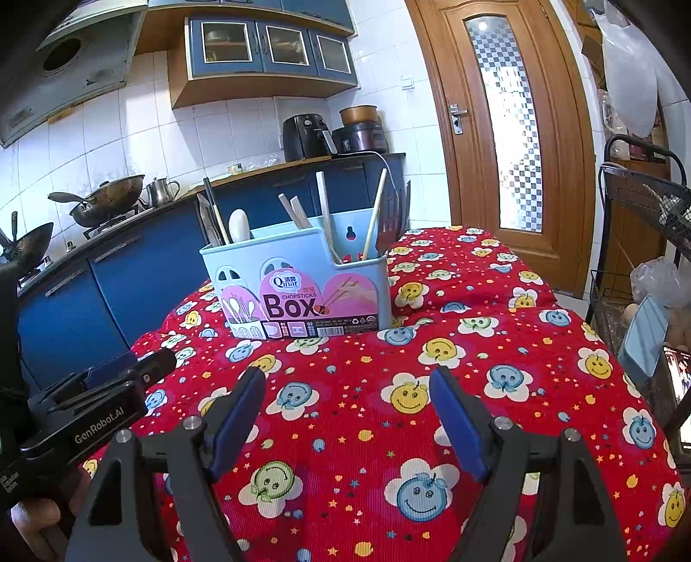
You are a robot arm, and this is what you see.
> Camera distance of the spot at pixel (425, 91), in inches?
43.8 inches
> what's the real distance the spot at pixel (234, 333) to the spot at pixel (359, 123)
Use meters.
1.439 meters
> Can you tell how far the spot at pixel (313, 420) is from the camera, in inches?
6.7 inches
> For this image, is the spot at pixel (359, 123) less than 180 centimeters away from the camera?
yes
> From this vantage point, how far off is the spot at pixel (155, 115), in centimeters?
77.9 centimeters
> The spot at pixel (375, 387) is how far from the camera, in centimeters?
18.6 centimeters
